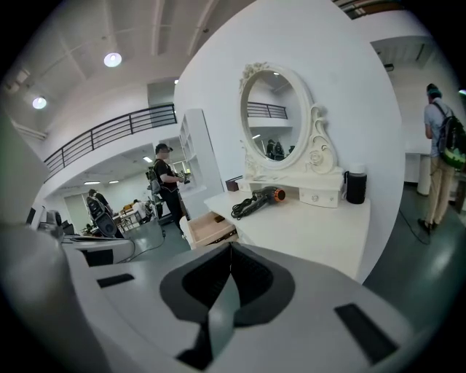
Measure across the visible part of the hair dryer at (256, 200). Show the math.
True size ~ 25.9 cm
Edge pixels: (231, 211), (283, 189)
Size in the image = sqrt((283 - 231)**2 + (211 - 189)**2) = 56 px
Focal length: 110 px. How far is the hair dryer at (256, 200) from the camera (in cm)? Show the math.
Distance = focal length * true size / size in the image = 110 * 25.9 / 56 = 50.9 cm
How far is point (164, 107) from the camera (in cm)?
288.9
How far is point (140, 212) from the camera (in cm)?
294.1
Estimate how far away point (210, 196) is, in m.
1.507
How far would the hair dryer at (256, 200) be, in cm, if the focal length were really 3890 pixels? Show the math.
Distance = focal length * true size / size in the image = 3890 * 25.9 / 56 = 1799.1 cm
